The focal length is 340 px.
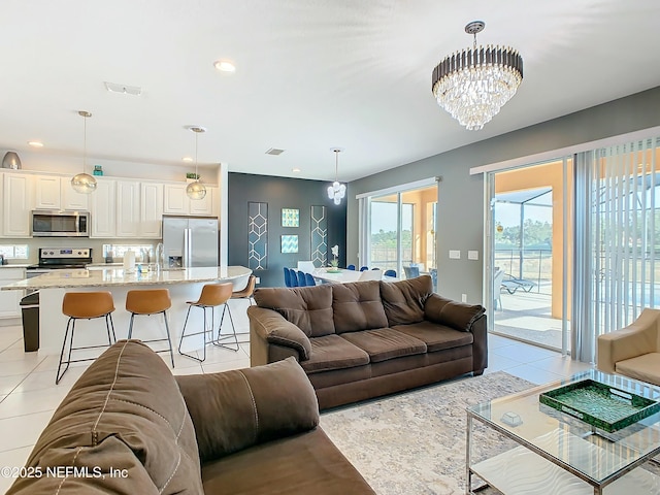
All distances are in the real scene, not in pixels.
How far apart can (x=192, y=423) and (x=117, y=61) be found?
3012 mm

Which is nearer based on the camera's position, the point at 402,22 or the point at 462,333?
the point at 402,22

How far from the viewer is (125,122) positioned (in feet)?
14.2

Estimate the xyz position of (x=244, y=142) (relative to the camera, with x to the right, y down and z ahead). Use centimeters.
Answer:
(-131, -161, 525)

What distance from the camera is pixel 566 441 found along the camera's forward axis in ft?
5.32

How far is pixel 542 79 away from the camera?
3.17m

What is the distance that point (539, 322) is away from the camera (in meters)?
5.06

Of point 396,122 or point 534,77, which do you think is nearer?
point 534,77

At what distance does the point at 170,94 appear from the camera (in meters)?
3.50

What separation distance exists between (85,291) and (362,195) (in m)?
5.75

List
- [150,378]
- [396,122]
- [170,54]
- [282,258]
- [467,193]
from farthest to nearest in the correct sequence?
[282,258] → [467,193] → [396,122] → [170,54] → [150,378]

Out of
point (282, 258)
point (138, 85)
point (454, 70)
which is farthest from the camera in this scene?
point (282, 258)

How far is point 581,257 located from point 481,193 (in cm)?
163

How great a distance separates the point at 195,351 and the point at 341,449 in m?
2.58

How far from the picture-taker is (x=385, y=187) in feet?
23.8

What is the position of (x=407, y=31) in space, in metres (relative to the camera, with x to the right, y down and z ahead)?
(0.55, -1.54, 2.44)

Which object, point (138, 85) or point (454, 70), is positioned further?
point (138, 85)

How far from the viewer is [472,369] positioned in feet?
10.8

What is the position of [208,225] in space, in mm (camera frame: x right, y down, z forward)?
(-2342, -429, 6617)

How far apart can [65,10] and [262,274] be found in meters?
6.04

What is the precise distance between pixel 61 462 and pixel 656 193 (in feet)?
15.4

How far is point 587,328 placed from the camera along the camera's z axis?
3854mm

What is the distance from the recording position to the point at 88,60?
286 centimetres
